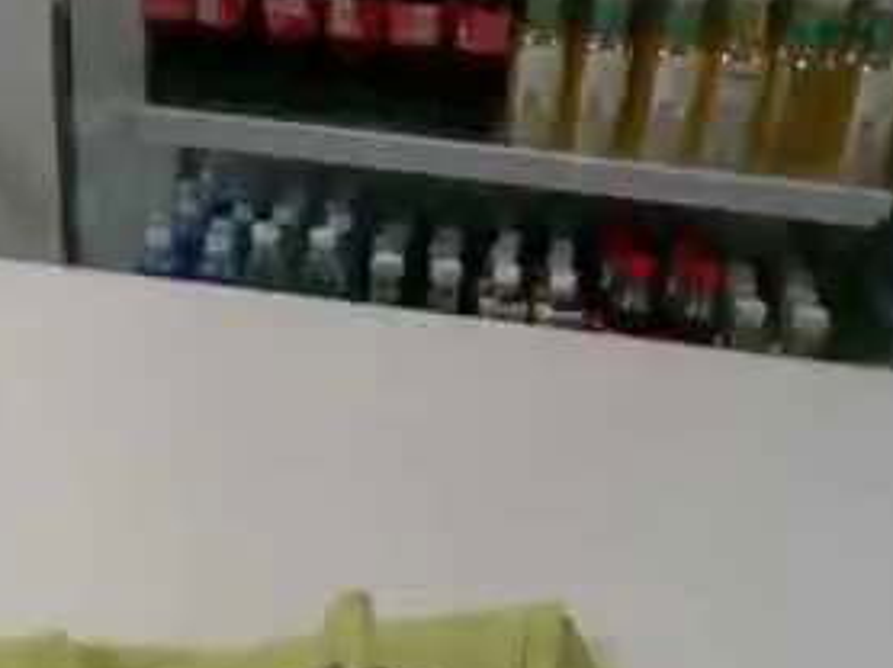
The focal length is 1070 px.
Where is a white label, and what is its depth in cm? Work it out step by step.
Location: (534, 75)
Edges: (528, 146), (541, 44)
Size in pixels = sqrt((541 - 528)^2 + (146 - 44)^2) = 103 px
Physical size ≈ 10.8 cm
Depth = focal length * physical size / size in pixels = 1070 * 10.8 / 103 = 112.2 cm
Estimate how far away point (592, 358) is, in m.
0.521
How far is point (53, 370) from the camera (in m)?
0.470
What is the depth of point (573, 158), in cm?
118.5
